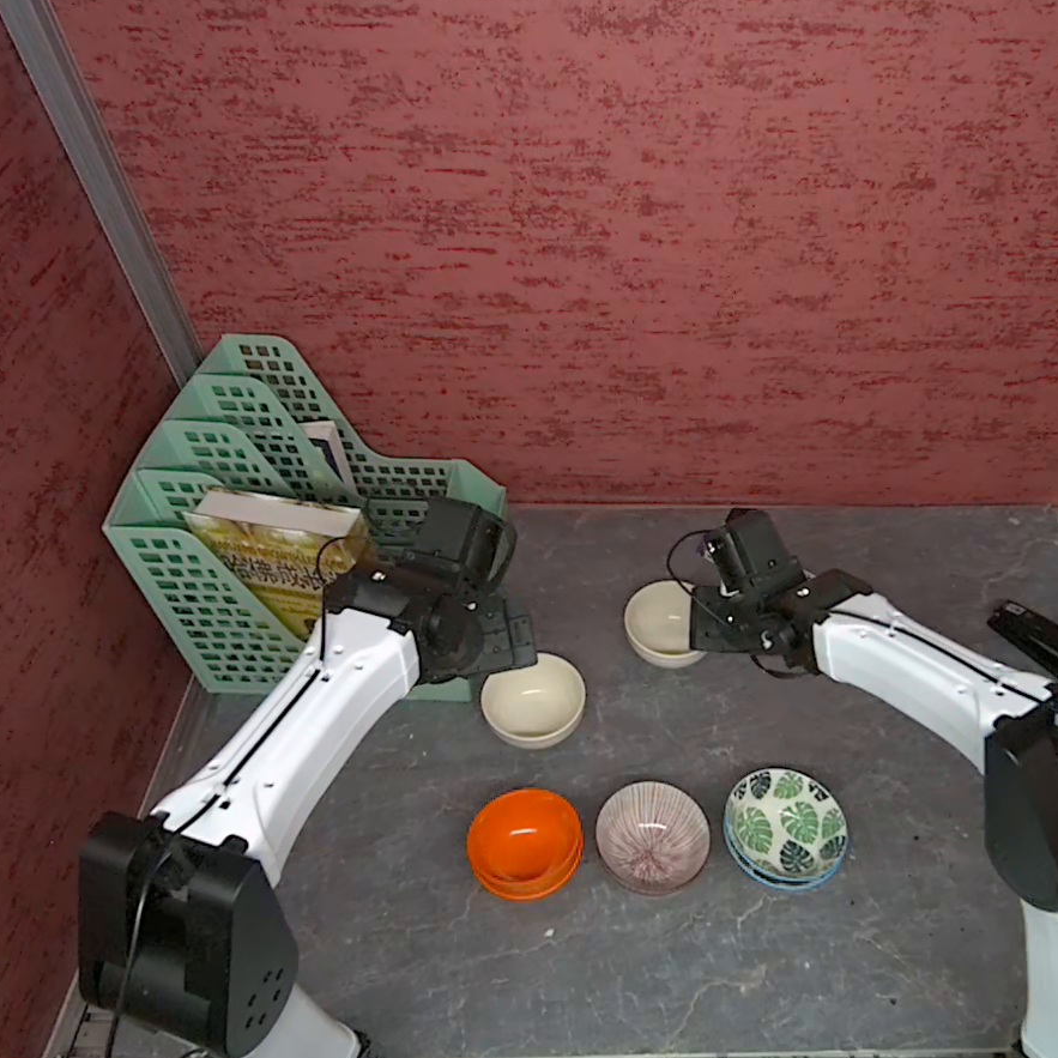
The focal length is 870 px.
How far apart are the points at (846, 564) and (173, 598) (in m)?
0.816
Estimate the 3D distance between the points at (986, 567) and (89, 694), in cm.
108.7
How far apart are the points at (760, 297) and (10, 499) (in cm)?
79.0
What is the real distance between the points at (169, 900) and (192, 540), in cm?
44.6
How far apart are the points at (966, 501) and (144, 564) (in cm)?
105.2
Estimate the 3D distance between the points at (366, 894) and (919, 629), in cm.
61.6
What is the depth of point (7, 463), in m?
0.779
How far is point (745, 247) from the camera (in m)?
0.960
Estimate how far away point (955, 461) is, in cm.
120.3
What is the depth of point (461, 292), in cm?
100.5
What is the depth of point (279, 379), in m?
1.080
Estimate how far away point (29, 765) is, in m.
0.804
